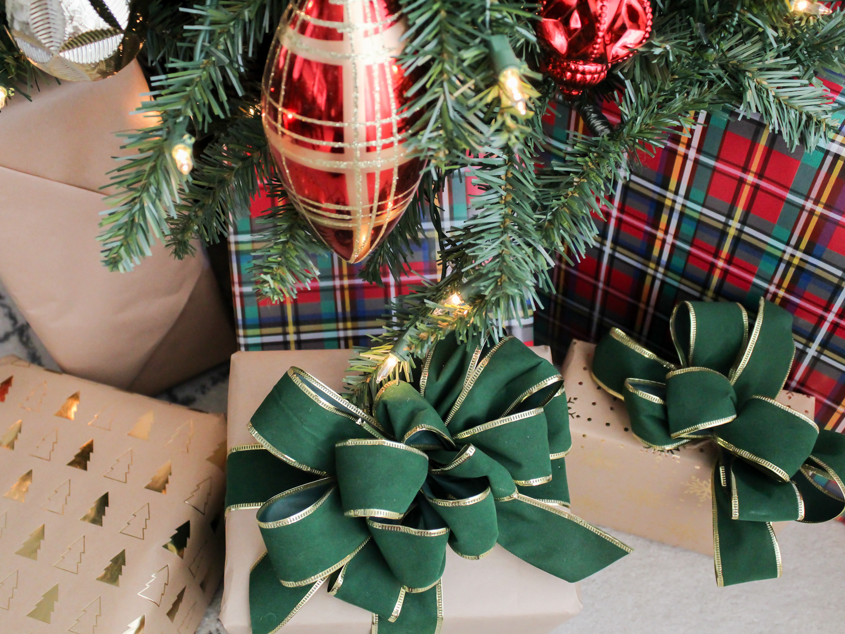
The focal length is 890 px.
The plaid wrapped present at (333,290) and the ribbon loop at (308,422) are 10.6 inches apart.
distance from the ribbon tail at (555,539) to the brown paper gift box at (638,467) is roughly 6.0 inches
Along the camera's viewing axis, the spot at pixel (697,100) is 25.5 inches out.
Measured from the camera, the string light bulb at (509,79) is 19.3 inches away.
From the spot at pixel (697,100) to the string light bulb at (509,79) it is 8.7 inches.
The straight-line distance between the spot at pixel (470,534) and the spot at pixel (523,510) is 3.3 inches.
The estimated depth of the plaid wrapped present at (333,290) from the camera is 38.6 inches.
